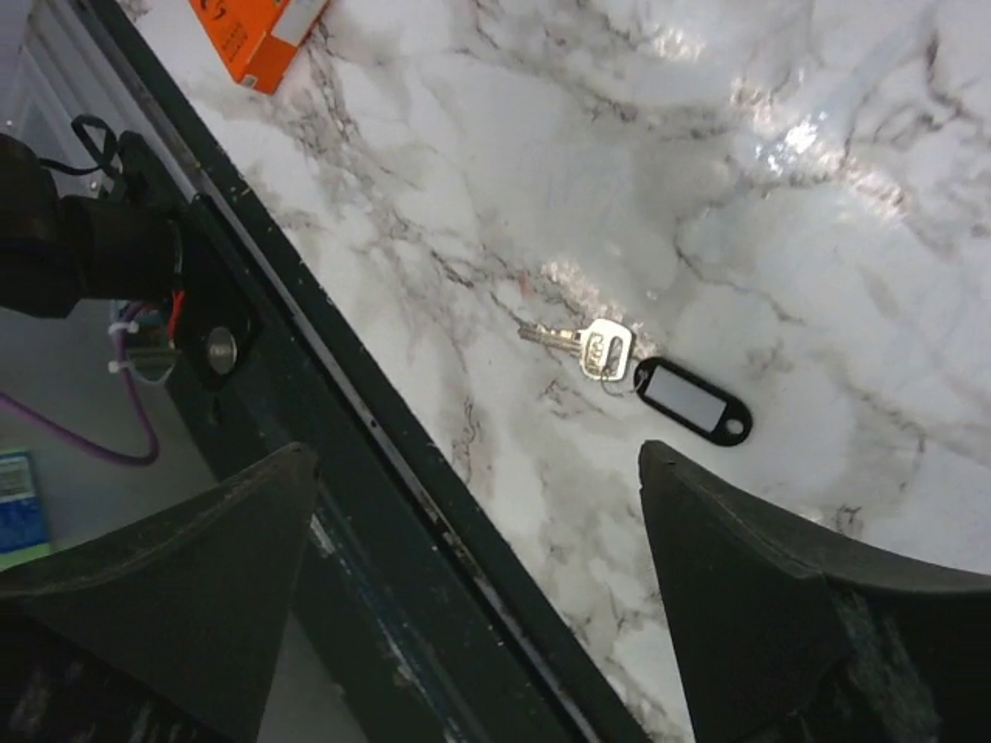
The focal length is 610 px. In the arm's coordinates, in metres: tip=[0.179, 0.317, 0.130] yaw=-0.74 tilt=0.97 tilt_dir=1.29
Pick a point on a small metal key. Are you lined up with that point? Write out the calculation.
Small metal key: pixel (604, 362)
Spot straight below the gripper: (642, 412)
Error right in the picture ≈ -0.016 m
Error up in the picture ≈ 0.021 m
Picture right, in the arm's axes = (cos(yaw), sin(yaw)) = (cos(-0.74), sin(-0.74)) = (0.738, -0.674)
Picture up, in the arm's axes = (-sin(yaw), cos(yaw)) = (0.674, 0.738)
Move = error right × picture right + error up × picture up = -0.016 × (0.738, -0.674) + 0.021 × (0.674, 0.738) = (0.002, 0.026) m
Goal = tip + move = (0.179, 0.317) + (0.002, 0.026) = (0.181, 0.343) m
Distance to move = √(0.002² + 0.026²) = 0.026 m
Lined up (within 0.02 m)? 0.026 ≥ 0.02, so no
